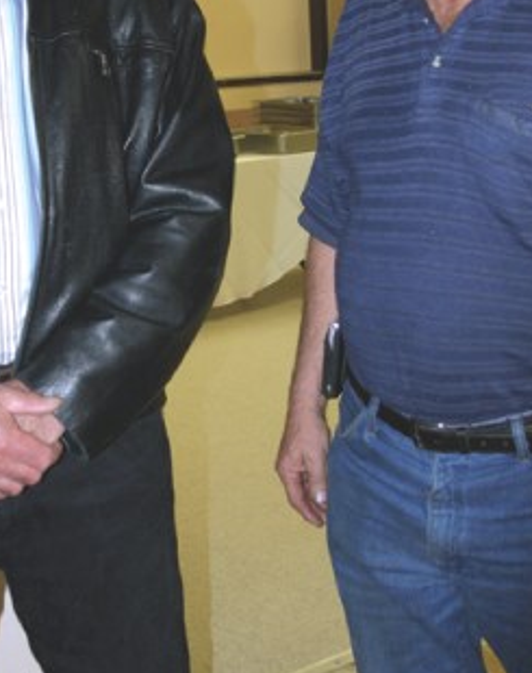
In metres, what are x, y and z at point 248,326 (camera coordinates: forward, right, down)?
(6.58, -0.09, -0.05)

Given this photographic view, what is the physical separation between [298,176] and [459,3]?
189 inches

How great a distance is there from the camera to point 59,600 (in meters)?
1.62

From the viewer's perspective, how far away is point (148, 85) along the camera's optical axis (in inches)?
63.1

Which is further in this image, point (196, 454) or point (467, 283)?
point (196, 454)

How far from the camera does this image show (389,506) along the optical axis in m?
1.68

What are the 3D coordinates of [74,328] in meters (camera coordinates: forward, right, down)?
(1.52, -0.22, -0.01)

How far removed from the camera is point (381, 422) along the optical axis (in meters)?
1.70

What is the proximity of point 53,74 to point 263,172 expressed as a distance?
4.70 meters

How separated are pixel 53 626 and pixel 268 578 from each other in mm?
1983

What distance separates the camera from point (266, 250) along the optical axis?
6358 mm

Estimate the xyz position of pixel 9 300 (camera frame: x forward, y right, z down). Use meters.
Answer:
(1.55, -0.31, -0.04)

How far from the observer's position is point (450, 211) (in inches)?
61.6

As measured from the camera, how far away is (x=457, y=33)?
1.57 meters

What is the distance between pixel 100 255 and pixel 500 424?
52 cm

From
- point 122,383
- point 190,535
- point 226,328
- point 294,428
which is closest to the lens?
point 122,383

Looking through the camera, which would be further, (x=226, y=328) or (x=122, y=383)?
(x=226, y=328)

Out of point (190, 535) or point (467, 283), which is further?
point (190, 535)

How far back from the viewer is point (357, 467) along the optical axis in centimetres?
173

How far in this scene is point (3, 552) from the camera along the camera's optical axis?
1603mm

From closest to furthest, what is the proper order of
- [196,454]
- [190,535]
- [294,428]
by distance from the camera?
[294,428] → [190,535] → [196,454]

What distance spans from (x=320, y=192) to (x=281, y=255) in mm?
4642

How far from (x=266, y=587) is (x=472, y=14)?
7.32 feet
